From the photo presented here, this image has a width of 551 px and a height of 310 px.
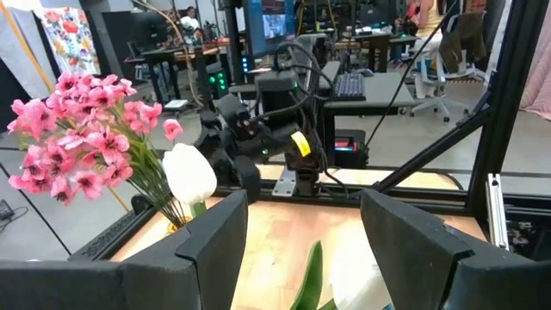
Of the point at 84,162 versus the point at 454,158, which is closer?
the point at 84,162

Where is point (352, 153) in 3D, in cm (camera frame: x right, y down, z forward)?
(50.6, -2.8, 189.1)

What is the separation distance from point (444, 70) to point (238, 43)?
344.7 cm

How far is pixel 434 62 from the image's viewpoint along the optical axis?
11.929 ft

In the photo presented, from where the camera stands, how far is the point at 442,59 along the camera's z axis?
3581mm

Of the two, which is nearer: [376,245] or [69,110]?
[376,245]

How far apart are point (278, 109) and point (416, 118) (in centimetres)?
366.5

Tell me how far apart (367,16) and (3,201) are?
14.090 feet

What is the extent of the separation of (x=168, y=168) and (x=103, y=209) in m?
2.693

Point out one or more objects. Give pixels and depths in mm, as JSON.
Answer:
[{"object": "white bud", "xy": [191, 172], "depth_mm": 212}]

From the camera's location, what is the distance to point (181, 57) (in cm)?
417.8

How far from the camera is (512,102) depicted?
0.483 meters

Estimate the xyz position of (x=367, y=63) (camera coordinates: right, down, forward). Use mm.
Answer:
(1136, -1203, 3534)

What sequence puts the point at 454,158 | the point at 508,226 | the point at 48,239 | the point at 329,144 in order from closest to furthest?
the point at 508,226
the point at 329,144
the point at 48,239
the point at 454,158

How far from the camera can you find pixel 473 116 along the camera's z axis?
518 mm

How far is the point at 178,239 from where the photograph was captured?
0.222 feet

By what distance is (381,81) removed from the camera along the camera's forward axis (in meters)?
1.517

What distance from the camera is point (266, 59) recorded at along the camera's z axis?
53.47 inches
